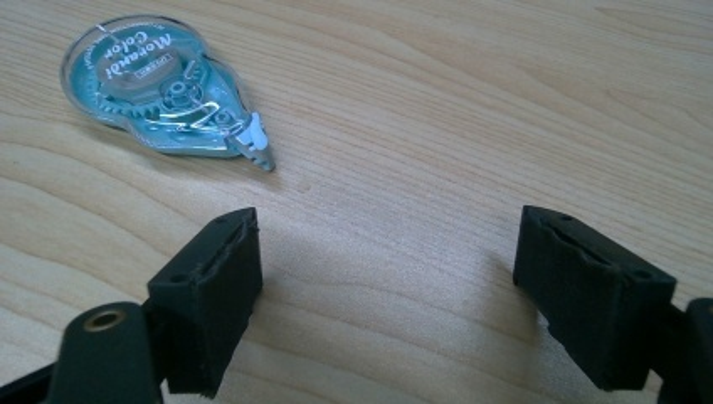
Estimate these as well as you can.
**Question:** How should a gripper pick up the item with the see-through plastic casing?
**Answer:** Gently, by the sides of its casing

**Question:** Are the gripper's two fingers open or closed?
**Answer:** The gripper's fingers are open, with nothing held between them.

**Question:** Now find how far the spot at pixel (224, 143) is from the spot at pixel (597, 53). In millimetres, please. A rough figure will do. Leave out the unit.
**Answer:** 157

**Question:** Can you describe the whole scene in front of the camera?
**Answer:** A translucent blue-teal correction tape dispenser lies on a light wood-grain surface toward the upper left. Two black gripper fingers reach in from the lower left and lower right, and the surface between them is bare.

